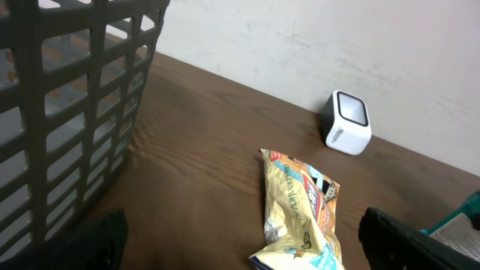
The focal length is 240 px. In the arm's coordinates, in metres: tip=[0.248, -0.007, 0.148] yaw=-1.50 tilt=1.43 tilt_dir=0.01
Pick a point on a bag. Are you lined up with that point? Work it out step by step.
Bag: at (302, 247)
Going straight down, the gripper lands: below the picture
Gap right in the picture ≈ 0.097 m
Gap up in the picture ≈ 0.062 m
Picture right, in the arm's axes = (cos(yaw), sin(yaw)) = (cos(-1.50), sin(-1.50)) = (0.071, -0.997)
Picture up, in the arm's axes = (-sin(yaw), cos(yaw)) = (0.997, 0.071)
Move = gap right × picture right + gap up × picture up = 0.097 × (0.071, -0.997) + 0.062 × (0.997, 0.071) = (0.069, -0.092) m
New position = tip + move = (0.248, -0.007) + (0.069, -0.092) = (0.317, -0.099) m
Length of the move = √(0.069² + (-0.092)²) = 0.115 m
Lined up (within 0.02 m)? 0.115 ≥ 0.02, so no
